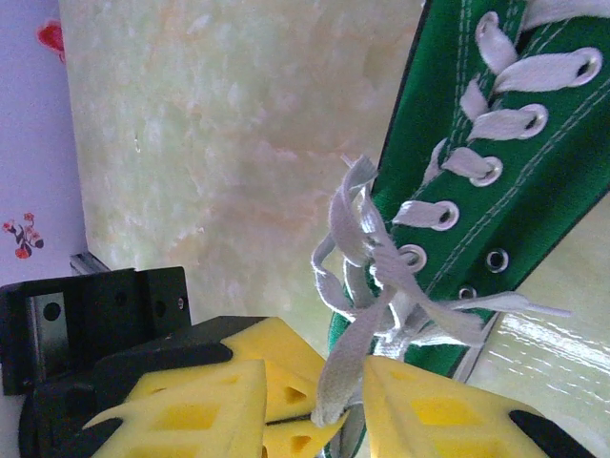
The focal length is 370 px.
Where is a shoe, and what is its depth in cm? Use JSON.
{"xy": [494, 164], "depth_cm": 10.5}
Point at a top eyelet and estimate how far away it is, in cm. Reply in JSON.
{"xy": [594, 57], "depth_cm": 9.3}
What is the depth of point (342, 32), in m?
0.185
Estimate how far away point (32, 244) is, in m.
0.550
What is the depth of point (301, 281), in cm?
23.9
